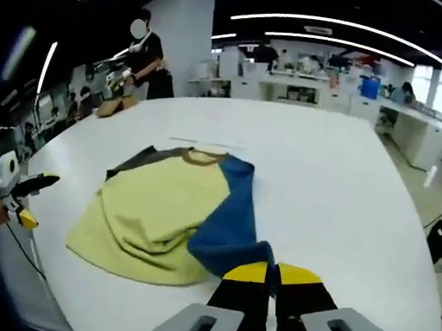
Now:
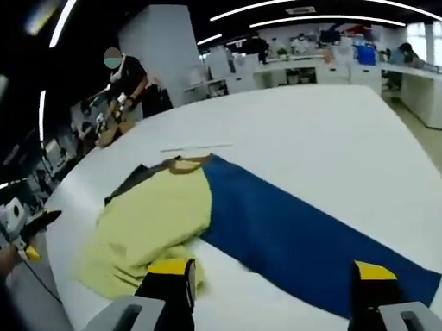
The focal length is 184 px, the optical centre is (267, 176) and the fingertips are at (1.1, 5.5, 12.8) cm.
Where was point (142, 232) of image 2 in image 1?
[157, 211]
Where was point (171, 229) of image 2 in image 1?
[188, 214]
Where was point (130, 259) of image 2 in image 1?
[148, 235]
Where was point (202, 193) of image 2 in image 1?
[219, 187]
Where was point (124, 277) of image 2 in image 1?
[137, 252]
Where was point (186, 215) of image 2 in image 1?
[202, 204]
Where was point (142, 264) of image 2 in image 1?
[158, 241]
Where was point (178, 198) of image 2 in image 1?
[195, 187]
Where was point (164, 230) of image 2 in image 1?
[182, 214]
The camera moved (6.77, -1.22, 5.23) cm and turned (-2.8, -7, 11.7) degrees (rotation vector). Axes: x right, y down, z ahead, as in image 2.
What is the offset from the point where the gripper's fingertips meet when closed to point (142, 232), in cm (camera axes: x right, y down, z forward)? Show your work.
In image 1: (157, 211)
Lens distortion: too large to triangulate
Depth ≈ 23.7 cm
Right of the camera ≈ -20.4 cm
Down from the camera ≈ 9.0 cm
Offset = (right, down, depth) - fingertips = (-20.4, 9.0, 23.7) - (1.1, 5.5, 12.8) = (-21.5, 3.5, 10.9) cm
If I closed now, would that point be between the fingertips? no
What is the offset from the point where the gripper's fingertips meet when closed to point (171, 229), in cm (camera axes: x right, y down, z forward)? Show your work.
In image 1: (188, 214)
Lens distortion: too large to triangulate
Depth ≈ 23.7 cm
Right of the camera ≈ -14.2 cm
Down from the camera ≈ 7.8 cm
Offset = (right, down, depth) - fingertips = (-14.2, 7.8, 23.7) - (1.1, 5.5, 12.8) = (-15.3, 2.3, 10.9) cm
If I closed now, would that point be between the fingertips? no
